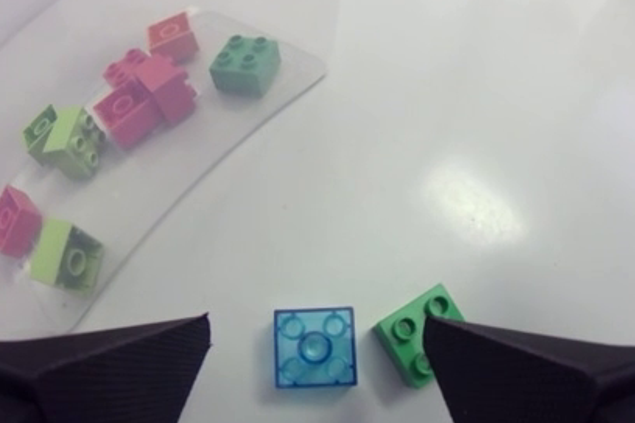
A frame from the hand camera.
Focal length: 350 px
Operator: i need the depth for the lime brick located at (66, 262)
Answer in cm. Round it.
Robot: 13 cm
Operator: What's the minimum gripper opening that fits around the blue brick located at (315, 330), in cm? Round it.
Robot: 3 cm
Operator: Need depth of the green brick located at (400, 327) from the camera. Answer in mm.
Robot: 130 mm
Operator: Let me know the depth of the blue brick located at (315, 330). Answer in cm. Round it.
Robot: 13 cm
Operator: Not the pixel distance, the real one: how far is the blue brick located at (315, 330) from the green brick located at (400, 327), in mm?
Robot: 33 mm
